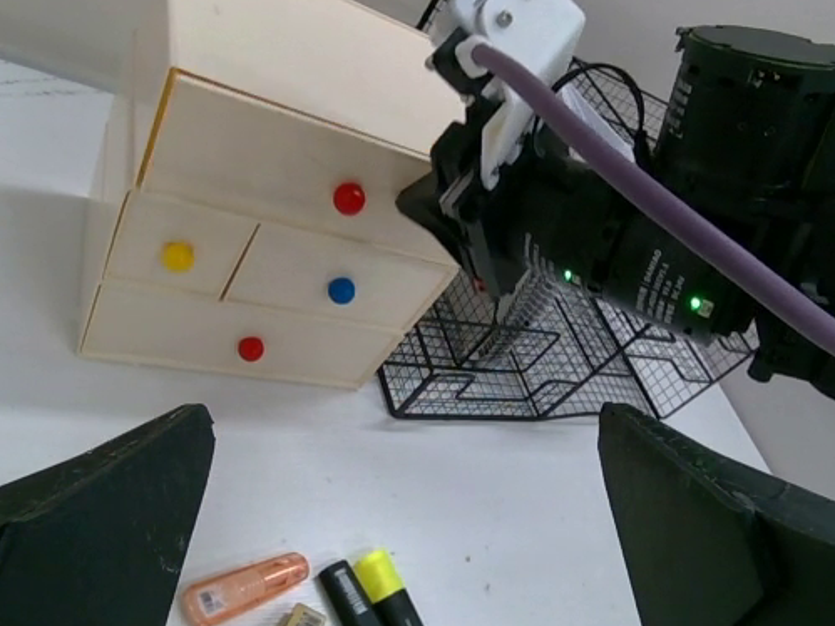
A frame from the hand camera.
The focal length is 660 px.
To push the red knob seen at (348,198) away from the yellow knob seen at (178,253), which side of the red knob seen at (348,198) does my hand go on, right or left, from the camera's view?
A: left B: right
A
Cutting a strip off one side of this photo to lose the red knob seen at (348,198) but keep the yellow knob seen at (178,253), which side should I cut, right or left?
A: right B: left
A
